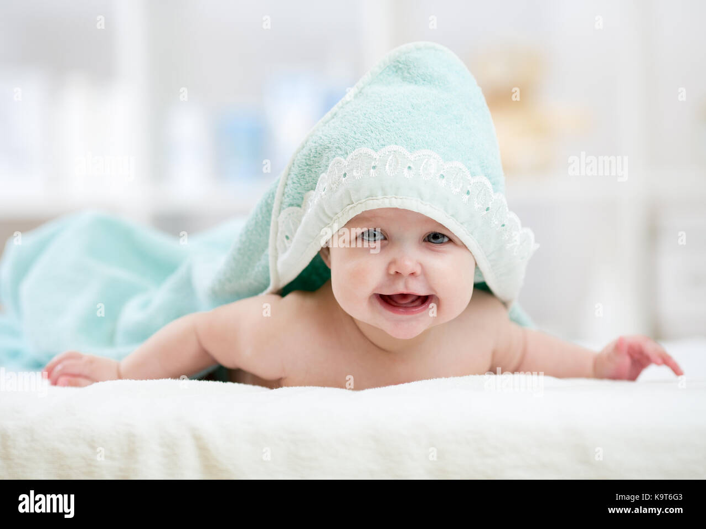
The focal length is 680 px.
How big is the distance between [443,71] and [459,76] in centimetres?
2

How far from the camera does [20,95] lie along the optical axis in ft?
7.08

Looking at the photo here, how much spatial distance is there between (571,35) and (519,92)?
1.21 feet

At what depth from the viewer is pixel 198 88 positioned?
97.0 inches

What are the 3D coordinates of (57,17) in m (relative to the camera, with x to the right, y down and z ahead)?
(-1.03, -0.86, 2.38)

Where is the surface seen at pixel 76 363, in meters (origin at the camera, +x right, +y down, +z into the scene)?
(-0.35, 0.13, 0.86)

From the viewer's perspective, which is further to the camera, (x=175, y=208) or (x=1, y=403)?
(x=175, y=208)

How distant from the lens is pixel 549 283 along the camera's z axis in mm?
2493

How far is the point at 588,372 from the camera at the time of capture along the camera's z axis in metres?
0.94

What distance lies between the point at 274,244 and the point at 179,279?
304 mm

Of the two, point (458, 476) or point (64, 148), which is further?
point (64, 148)

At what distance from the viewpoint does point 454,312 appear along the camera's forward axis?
77 cm

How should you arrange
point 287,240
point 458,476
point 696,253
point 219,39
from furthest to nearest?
point 219,39 > point 696,253 > point 287,240 > point 458,476

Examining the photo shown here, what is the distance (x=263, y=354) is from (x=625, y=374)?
0.48 m

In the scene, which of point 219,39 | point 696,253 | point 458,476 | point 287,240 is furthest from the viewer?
point 219,39

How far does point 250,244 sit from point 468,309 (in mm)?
302

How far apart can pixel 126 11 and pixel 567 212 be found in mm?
1655

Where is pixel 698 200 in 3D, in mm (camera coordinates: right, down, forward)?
(1119, -209, 2205)

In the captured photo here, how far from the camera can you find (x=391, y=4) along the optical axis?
2.27 metres

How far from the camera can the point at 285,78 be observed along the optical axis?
88.3 inches

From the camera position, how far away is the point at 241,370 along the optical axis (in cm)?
95

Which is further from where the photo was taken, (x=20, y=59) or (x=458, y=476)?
(x=20, y=59)

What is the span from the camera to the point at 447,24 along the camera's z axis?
96.6 inches
